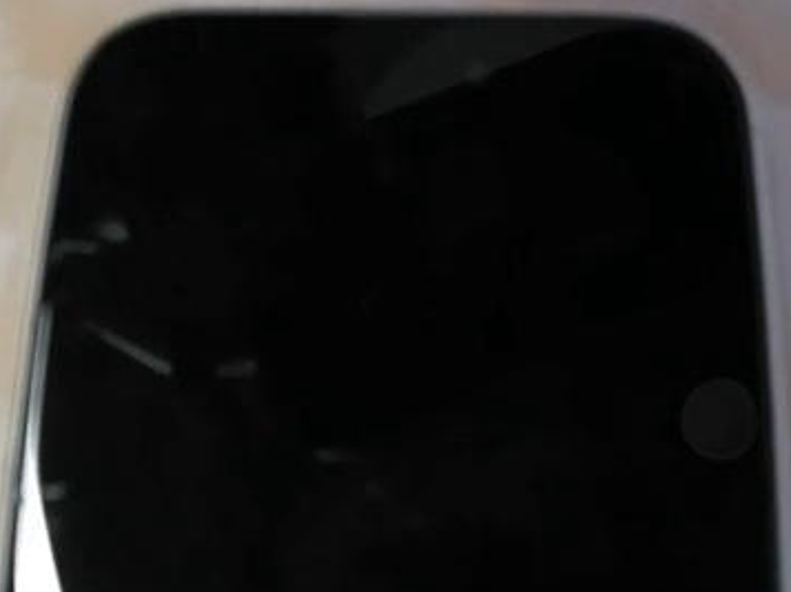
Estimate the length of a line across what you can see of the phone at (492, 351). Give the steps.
Real span ≈ 7.4 cm
Endpoints: (29, 351), (774, 351)
Span in pixels = 774 − 29 = 745 px
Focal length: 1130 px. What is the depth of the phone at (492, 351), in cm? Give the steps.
Distance from the camera = focal length × real span / span in pixels = 1130 × 7.4 / 745 = 11.2 cm
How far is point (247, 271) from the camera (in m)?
0.109
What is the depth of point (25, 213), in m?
0.117
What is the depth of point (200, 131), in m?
0.115
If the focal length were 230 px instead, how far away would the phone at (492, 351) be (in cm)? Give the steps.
Distance from the camera = focal length × real span / span in pixels = 230 × 7.4 / 745 = 2.3 cm
